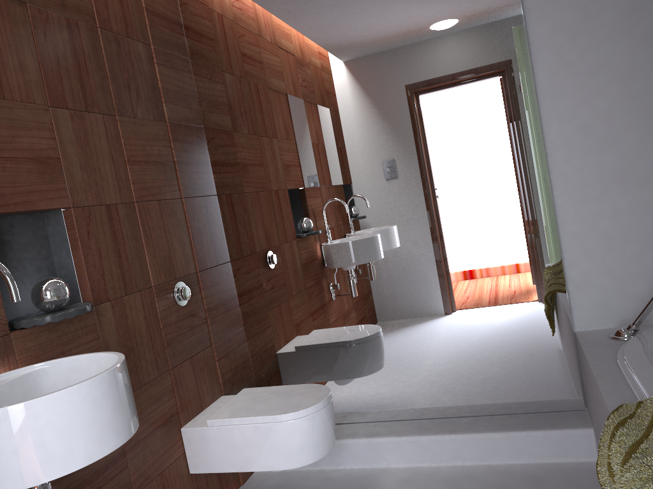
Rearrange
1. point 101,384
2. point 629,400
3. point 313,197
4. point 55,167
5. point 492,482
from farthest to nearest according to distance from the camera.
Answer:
point 313,197
point 492,482
point 55,167
point 629,400
point 101,384

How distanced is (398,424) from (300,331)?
0.60m

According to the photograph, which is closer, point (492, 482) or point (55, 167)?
point (55, 167)

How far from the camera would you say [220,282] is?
2.55 meters

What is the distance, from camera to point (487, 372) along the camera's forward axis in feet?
7.78

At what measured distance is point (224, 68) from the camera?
256cm

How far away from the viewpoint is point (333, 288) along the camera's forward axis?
2.53 metres

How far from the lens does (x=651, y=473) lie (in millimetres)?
1131

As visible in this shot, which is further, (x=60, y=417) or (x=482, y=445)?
(x=482, y=445)

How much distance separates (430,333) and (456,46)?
3.90 feet

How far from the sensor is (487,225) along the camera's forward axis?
2296mm

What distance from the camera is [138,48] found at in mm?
2236

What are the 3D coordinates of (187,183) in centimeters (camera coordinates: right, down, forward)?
(-59, -26, 241)

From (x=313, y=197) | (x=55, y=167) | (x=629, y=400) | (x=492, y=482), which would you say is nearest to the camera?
(x=629, y=400)

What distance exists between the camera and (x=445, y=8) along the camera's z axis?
2.24 meters

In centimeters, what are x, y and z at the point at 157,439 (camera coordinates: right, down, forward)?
(-59, 69, 199)

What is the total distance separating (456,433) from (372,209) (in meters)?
0.99

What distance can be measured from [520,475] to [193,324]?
1.39 metres

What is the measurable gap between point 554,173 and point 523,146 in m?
0.16

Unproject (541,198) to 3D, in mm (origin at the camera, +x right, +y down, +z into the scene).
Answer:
(844, -179, 2224)

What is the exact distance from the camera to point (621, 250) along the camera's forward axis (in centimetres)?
218

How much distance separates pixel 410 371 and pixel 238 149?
126cm

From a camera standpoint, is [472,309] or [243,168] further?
[243,168]
